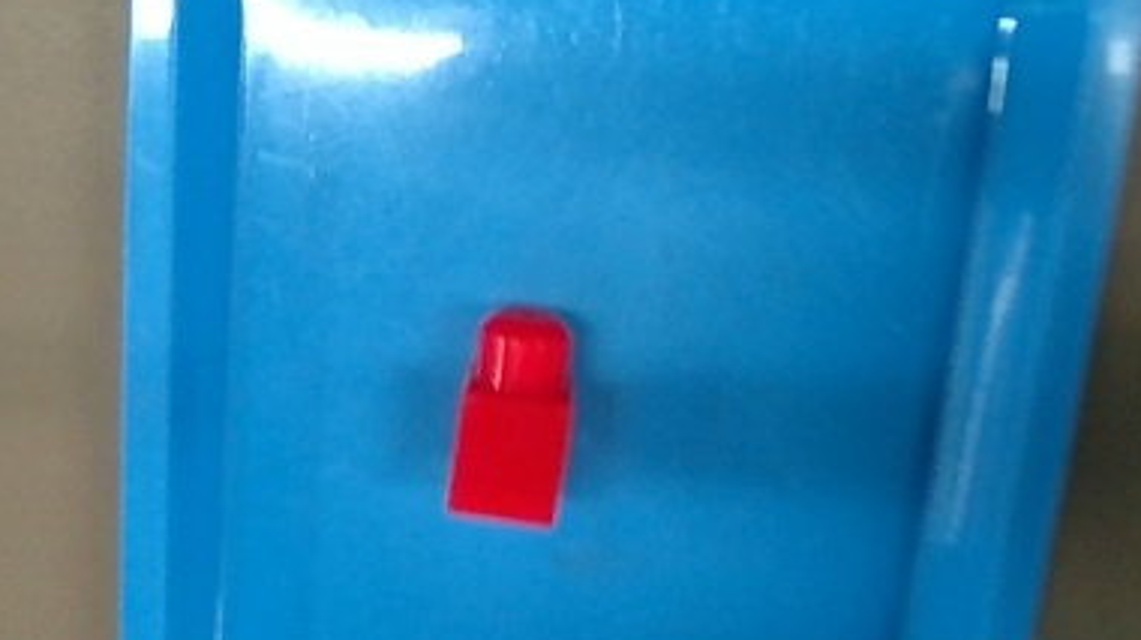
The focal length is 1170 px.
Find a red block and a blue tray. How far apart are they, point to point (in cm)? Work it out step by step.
Red block: pixel (514, 422), depth ≈ 32.3 cm
Blue tray: pixel (169, 329), depth ≈ 32.9 cm
Offset in the image plane ≈ 10.1 cm
Depth offset = 32.9 − 32.3 = 0.6 cm
Distance = √(offset in the image plane² + depth offset²) = √(10.1² + 0.6²) = 10.1 cm
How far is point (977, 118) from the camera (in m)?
0.33
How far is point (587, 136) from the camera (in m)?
0.34
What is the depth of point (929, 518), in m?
0.35
